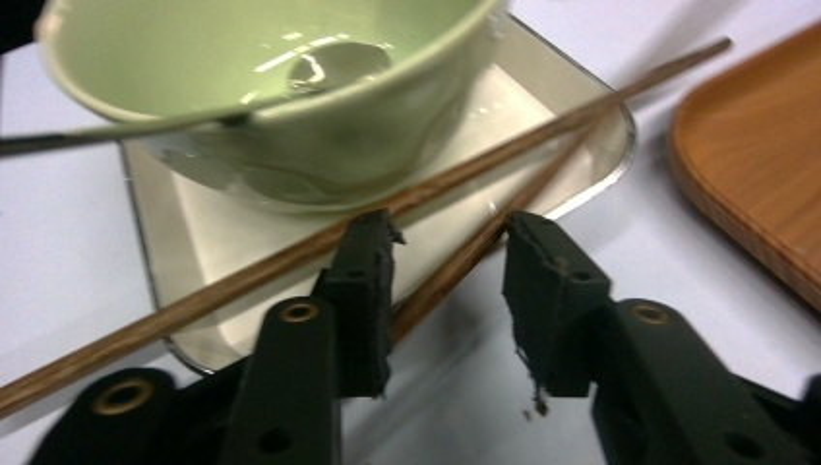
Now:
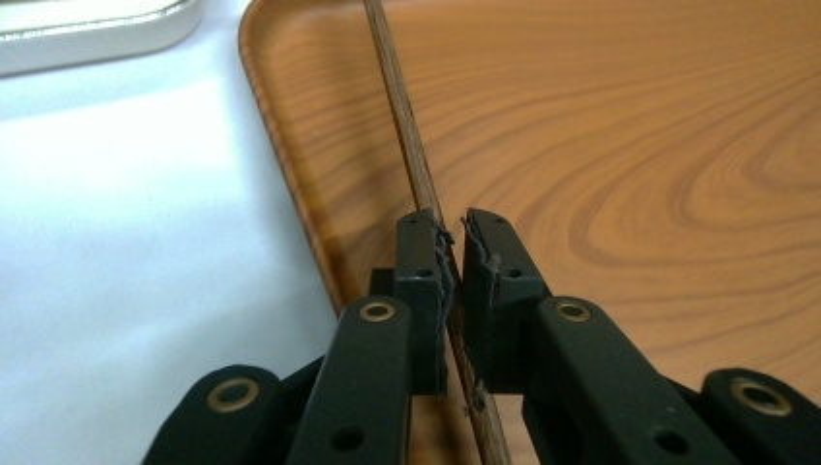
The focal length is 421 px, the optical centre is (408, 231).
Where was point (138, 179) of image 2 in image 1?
hidden
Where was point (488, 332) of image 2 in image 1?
on the gripper
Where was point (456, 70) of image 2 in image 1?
out of view
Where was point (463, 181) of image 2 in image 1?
out of view
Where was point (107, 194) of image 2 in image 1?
hidden
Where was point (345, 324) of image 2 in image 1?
on the gripper
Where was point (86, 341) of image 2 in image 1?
out of view
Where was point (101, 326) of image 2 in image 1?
out of view
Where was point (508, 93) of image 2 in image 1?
out of view
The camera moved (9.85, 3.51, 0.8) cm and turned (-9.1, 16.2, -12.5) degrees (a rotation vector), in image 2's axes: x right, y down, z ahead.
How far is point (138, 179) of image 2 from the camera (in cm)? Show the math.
Same point in image 1: hidden, so can't triangulate
Depth ≈ 11.6 cm
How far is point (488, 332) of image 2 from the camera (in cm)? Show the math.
Same point in image 1: it moves with the camera, so can't triangulate
Depth ≈ 7.8 cm
